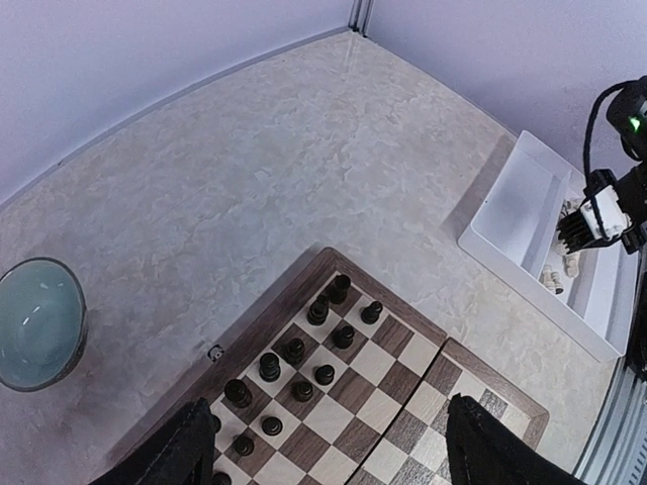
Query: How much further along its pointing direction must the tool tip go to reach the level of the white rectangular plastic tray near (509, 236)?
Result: 311 millimetres.
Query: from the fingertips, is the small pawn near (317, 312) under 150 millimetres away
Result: No.
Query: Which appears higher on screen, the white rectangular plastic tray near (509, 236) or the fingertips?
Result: The white rectangular plastic tray near (509, 236).
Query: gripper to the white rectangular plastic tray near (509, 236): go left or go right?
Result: Right.
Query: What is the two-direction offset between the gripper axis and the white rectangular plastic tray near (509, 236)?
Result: Right: 234 millimetres, down: 87 millimetres.
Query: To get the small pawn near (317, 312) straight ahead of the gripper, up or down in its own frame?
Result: Down.
